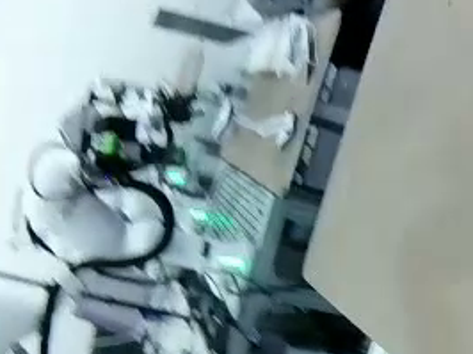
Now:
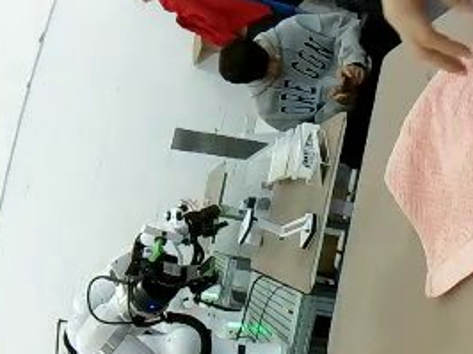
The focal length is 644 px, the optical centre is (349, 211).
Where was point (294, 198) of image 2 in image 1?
[275, 93]
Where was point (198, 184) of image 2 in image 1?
[172, 61]
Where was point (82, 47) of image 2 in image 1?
out of view
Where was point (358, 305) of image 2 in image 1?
[343, 231]
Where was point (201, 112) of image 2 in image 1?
out of view
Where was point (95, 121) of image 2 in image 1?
out of view
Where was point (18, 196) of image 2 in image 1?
out of view
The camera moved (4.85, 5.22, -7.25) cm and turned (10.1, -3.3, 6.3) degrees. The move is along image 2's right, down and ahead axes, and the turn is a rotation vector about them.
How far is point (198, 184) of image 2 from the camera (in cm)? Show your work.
Match in image 1: (172, 61)
Lens distortion: too large to triangulate
Depth by eye ≈ 462.3 cm
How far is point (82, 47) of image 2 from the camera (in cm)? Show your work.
Match in image 1: out of view, so can't triangulate
Depth by eye ≈ 428.8 cm
